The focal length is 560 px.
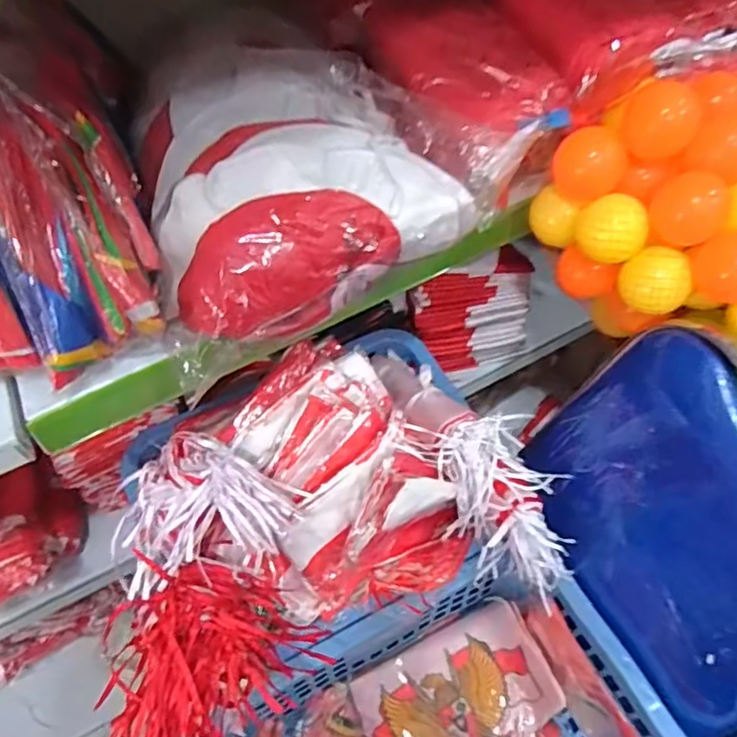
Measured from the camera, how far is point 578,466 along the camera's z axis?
0.647 meters

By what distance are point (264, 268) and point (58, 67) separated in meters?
0.251

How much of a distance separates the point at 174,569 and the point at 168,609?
0.041m

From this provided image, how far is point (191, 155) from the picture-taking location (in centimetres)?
48.9

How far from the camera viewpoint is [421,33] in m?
0.564

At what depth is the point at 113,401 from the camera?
0.515m

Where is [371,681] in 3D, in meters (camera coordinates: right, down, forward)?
(0.003, 0.357, 0.641)

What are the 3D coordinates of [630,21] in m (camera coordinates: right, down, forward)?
(0.253, -0.335, 0.543)

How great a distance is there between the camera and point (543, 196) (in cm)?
54.3

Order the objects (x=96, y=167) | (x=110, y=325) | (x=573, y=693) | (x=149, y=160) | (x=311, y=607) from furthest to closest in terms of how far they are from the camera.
(x=573, y=693) → (x=311, y=607) → (x=149, y=160) → (x=110, y=325) → (x=96, y=167)

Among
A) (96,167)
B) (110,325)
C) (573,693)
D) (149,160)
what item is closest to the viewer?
(96,167)

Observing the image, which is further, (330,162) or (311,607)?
(311,607)

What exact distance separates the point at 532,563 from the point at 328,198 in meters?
0.425

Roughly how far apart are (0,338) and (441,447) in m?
0.420

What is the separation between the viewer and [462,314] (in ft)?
2.589

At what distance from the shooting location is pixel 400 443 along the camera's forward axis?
619mm

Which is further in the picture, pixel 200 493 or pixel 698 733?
pixel 698 733

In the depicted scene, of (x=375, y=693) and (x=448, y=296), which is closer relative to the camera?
(x=375, y=693)

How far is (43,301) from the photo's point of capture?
44.3 cm

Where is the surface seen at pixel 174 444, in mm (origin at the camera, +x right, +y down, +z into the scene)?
(-178, 70, 516)

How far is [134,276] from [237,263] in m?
0.081

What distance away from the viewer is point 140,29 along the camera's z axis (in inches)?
21.60

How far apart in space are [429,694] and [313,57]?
69.7 cm
